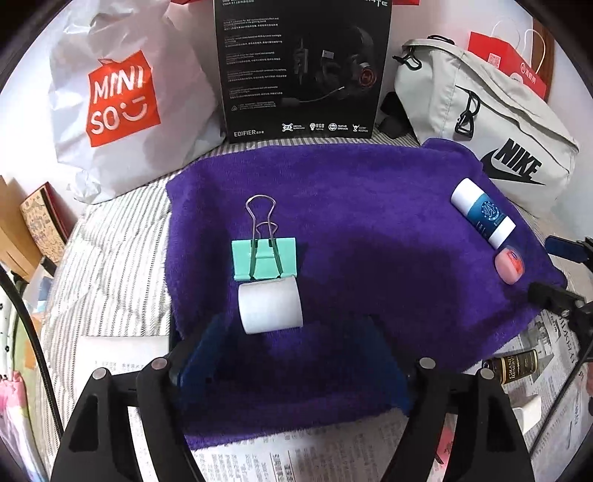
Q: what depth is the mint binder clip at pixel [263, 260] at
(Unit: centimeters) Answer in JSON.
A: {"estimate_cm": 14.5}
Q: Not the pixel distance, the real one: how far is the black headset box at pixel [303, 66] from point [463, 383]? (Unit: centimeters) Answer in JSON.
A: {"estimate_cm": 31.2}
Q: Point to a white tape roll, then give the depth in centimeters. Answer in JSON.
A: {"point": [271, 309], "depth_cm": 11.4}
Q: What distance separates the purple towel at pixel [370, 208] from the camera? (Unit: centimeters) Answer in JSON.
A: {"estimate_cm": 19.2}
